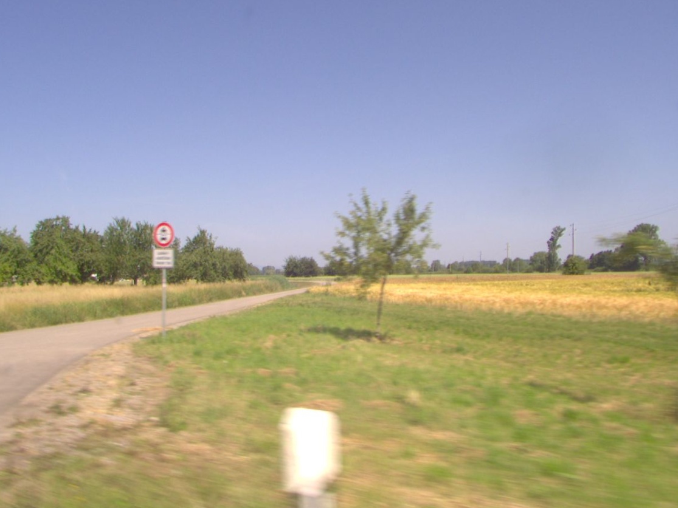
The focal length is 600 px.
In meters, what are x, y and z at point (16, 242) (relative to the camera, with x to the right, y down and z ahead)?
(-38.70, -1.29, 69.47)

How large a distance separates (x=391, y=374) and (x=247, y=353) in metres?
3.46

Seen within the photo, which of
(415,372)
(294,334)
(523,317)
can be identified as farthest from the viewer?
(523,317)

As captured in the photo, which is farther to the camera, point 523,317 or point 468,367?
point 523,317

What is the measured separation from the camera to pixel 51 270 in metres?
66.1

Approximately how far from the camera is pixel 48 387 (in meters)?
8.55

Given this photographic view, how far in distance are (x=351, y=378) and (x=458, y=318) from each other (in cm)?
1625

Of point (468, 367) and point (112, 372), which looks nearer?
point (112, 372)

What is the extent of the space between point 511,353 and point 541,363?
6.52ft

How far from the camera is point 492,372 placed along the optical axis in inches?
533

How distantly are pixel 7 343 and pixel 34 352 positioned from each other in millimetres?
3451

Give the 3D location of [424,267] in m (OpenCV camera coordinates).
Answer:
(2.61, 0.39, 18.52)

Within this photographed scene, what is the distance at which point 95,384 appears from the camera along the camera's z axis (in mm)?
8857

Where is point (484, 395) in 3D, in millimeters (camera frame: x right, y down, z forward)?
(2462, 2300, 10179)

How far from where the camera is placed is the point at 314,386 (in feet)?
32.2

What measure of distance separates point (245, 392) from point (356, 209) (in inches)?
429

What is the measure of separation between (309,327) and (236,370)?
10785 millimetres

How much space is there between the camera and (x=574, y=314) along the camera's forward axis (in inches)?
986

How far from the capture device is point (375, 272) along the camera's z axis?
59.0ft

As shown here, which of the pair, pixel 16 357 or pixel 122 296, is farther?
pixel 122 296

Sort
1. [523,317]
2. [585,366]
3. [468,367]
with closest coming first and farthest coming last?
1. [468,367]
2. [585,366]
3. [523,317]

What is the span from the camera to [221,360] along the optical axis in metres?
11.7

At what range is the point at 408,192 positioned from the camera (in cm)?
1795
